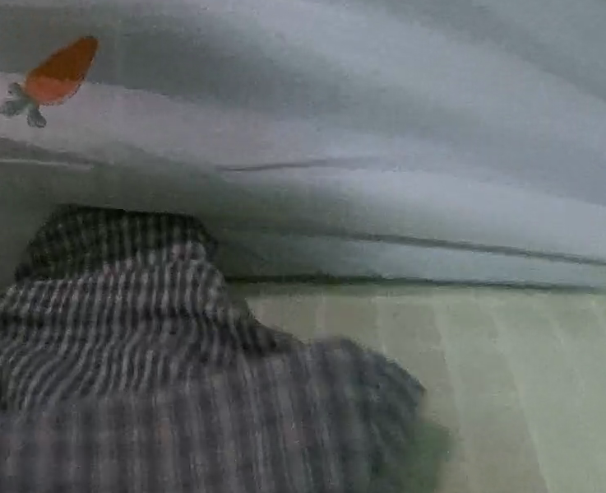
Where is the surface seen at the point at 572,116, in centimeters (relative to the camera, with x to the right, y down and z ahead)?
(17.5, -9.2, 37.1)

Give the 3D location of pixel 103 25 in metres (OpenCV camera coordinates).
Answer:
(-0.112, -0.135, 0.332)

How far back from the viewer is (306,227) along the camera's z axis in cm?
39.2

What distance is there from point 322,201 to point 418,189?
6.1 cm

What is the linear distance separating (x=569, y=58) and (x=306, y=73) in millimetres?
167

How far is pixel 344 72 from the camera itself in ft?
1.17

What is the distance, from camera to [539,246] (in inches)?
15.81

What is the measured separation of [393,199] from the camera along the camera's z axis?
15.32 inches

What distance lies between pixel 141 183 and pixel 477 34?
0.745ft

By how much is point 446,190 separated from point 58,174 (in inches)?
9.79

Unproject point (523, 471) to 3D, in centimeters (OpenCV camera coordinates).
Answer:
(10.2, 9.7, 25.1)

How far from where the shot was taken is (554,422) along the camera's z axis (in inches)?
10.91

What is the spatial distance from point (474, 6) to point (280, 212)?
0.585 feet

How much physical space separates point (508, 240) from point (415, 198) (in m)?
0.07

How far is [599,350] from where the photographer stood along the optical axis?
0.33 meters

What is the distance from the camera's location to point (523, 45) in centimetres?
35.2

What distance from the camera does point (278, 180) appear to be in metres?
0.38

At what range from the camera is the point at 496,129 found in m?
0.37
